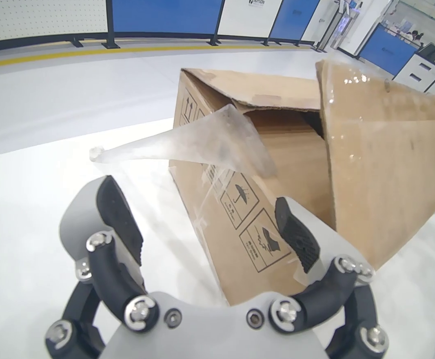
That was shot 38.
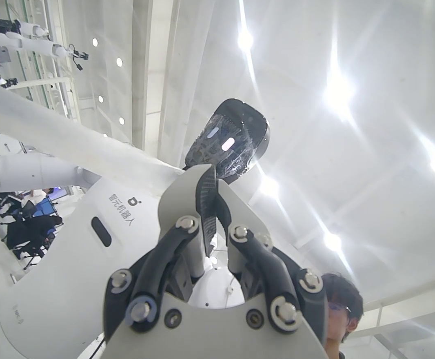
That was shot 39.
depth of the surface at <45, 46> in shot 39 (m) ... 1.37
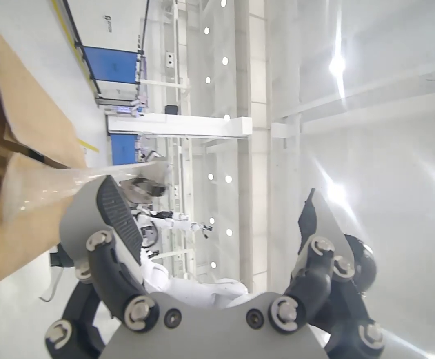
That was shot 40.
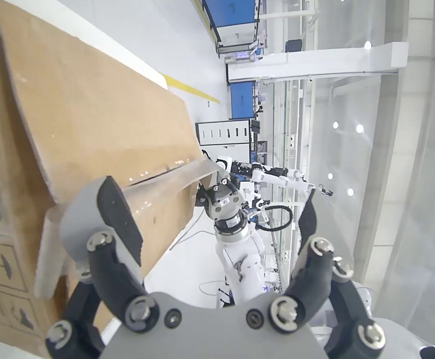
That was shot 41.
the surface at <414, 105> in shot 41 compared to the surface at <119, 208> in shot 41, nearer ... surface at <119, 208> in shot 41
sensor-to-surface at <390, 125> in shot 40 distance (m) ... 3.63
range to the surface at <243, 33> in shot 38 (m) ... 2.88
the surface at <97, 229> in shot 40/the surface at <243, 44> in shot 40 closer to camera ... surface at <97, 229> in shot 40
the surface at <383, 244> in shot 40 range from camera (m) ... 3.80
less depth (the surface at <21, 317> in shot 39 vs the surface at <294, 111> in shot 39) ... surface at <21, 317> in shot 39
